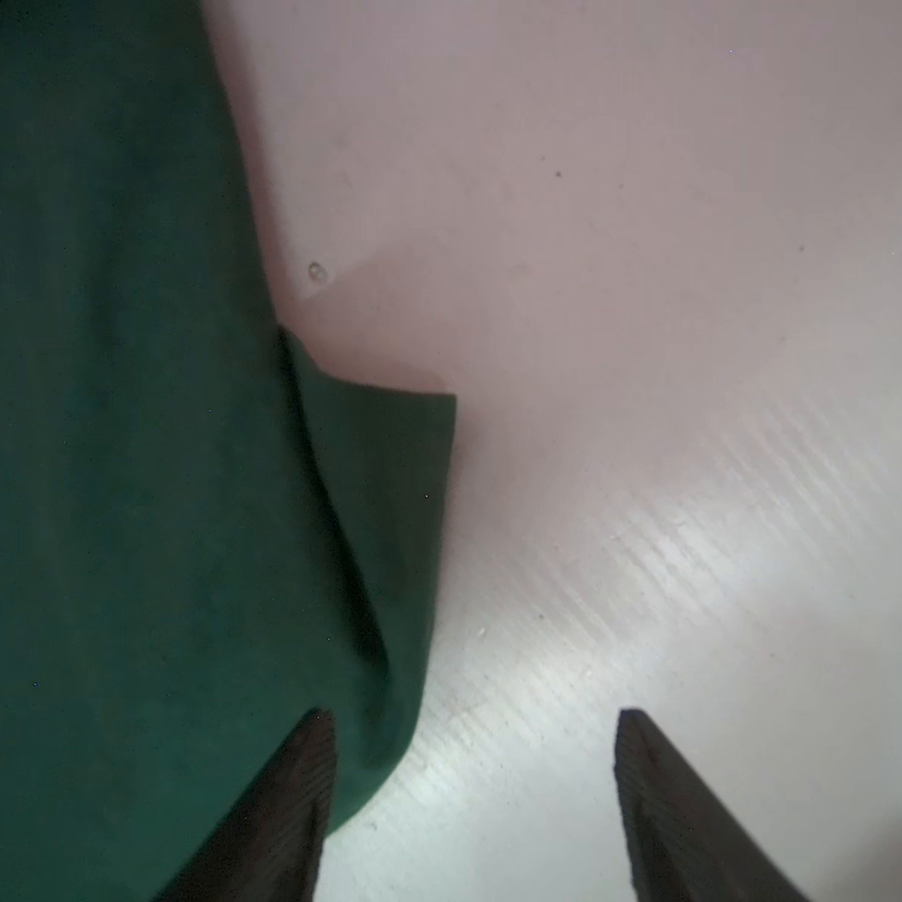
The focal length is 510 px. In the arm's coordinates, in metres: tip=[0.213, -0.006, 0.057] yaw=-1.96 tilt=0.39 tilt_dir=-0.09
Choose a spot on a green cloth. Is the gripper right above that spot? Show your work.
Green cloth: pixel (108, 528)
Where the gripper would land: (485, 623)
Gap right in the picture ≈ -0.097 m
Gap up in the picture ≈ 0.028 m
Picture right, in the arm's axes = (cos(yaw), sin(yaw)) = (cos(-1.96), sin(-1.96)) = (-0.379, -0.925)
Picture up, in the arm's axes = (-sin(yaw), cos(yaw)) = (0.925, -0.379)
Move = gap right × picture right + gap up × picture up = -0.097 × (-0.379, -0.925) + 0.028 × (0.925, -0.379) = (0.063, 0.079) m
New position = tip + move = (0.213, -0.006) + (0.063, 0.079) = (0.276, 0.073) m
Length of the move = √(0.063² + 0.079²) = 0.101 m
Lined up (within 0.02 m)? 0.101 ≥ 0.02, so no
